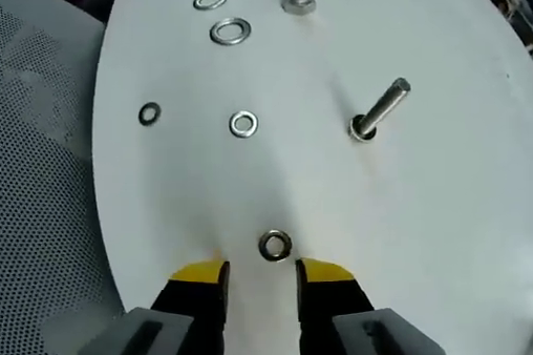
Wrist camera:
A scan reads the image's pixels row by row starting from the top. Which does it reach first, the small metal washer at (234, 21) or the small steel washer at (274, 234)?
the small metal washer

Which of the small metal washer at (234, 21) or the small steel washer at (274, 234) has the larger y coordinate if y increases upward in the image?
the small metal washer

